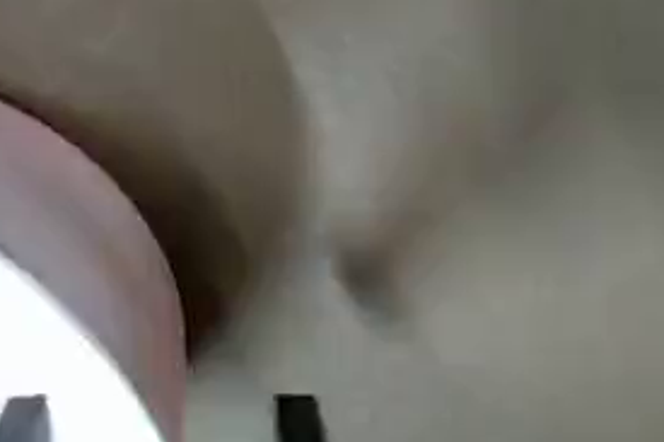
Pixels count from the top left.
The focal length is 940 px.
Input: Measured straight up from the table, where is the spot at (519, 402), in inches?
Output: 0.0 inches
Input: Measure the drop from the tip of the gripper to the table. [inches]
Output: 1.1 inches
